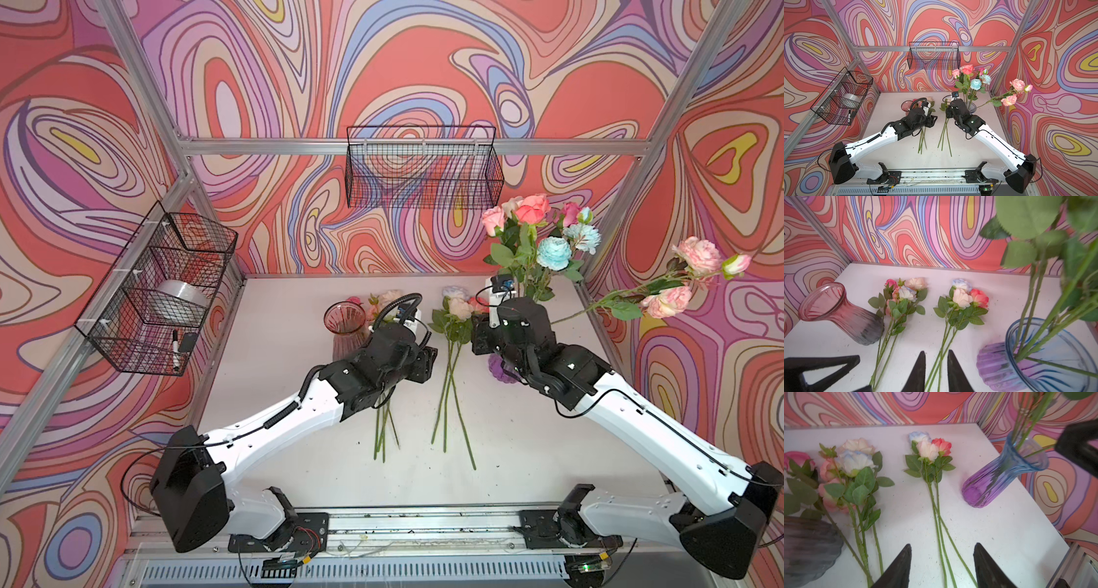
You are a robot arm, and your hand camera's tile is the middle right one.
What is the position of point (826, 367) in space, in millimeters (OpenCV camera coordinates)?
(-146, 93, 148)

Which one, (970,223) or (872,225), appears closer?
(970,223)

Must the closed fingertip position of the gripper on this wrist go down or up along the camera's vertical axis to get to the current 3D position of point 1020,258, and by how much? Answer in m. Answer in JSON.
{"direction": "up", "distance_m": 0.085}

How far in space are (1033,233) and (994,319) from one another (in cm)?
34.9

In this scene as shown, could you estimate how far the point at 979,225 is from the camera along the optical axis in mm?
426

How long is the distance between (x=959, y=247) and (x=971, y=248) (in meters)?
0.053

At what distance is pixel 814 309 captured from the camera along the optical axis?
26.4 cm

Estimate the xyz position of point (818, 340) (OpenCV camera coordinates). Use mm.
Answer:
(-455, 173, 430)

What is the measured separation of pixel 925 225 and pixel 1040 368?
1.739 ft

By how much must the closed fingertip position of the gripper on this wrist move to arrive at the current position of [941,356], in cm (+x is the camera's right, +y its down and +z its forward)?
(2.4, 13.7, 25.3)

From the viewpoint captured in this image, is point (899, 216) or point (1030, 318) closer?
point (1030, 318)

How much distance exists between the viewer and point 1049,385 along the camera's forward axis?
0.494 feet

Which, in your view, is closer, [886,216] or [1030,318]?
[1030,318]

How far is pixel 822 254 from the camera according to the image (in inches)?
23.86

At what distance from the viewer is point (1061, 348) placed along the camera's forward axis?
16.1 cm

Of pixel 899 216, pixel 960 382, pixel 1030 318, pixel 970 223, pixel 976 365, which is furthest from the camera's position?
pixel 899 216

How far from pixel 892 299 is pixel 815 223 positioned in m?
0.572

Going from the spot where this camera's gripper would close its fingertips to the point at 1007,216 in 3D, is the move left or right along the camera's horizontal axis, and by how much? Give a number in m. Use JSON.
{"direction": "right", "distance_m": 0.073}

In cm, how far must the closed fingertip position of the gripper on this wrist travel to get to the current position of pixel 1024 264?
12.7

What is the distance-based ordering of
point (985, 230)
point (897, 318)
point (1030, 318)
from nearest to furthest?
point (985, 230), point (1030, 318), point (897, 318)

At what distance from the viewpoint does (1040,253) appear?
0.114 meters

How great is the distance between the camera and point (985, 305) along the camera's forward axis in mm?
399

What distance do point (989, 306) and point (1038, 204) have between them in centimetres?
37.9

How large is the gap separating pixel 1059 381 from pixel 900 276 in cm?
59.0

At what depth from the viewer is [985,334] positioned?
0.374m

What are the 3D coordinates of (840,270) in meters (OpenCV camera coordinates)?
(-0.604, -0.141, 0.704)

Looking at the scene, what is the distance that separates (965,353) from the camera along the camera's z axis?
351mm
